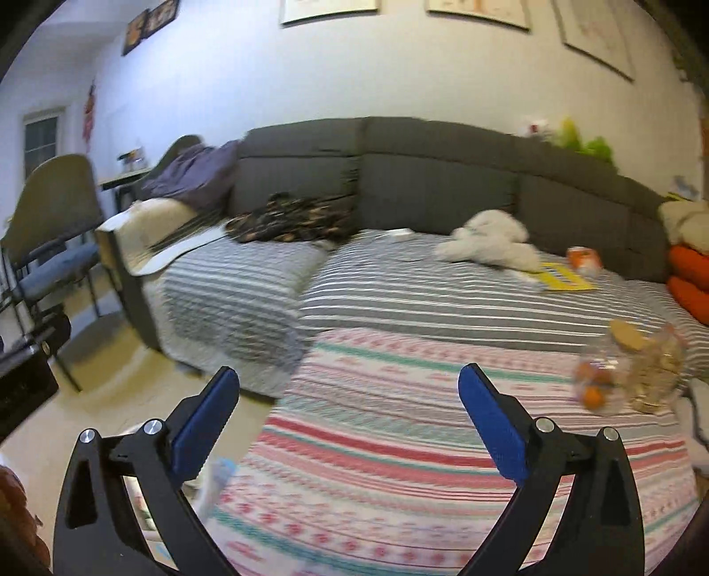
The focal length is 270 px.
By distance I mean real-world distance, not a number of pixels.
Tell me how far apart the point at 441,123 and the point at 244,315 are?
0.970 meters

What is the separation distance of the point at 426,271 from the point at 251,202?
74.4 centimetres

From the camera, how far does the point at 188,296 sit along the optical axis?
0.605 metres

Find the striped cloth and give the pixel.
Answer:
(399,443)

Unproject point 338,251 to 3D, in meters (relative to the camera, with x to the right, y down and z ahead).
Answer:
(-0.031, -0.122, 0.789)

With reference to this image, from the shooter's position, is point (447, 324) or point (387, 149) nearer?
point (447, 324)

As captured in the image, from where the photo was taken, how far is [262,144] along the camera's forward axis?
1018 mm

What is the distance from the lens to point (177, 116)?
1.182 meters

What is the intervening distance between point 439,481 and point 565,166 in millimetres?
1139

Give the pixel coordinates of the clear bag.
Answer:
[629,370]

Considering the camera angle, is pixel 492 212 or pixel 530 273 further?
pixel 492 212

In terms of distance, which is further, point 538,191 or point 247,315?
point 538,191

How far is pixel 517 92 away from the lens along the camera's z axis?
76.5 centimetres

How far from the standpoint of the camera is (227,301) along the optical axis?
0.572 m

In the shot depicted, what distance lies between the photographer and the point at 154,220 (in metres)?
0.701

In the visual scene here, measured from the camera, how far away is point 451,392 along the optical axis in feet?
1.166

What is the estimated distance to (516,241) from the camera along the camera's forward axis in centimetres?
65.6

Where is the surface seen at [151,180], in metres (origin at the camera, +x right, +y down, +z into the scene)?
(-0.766, -0.437, 0.787)

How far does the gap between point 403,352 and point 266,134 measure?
1.106m
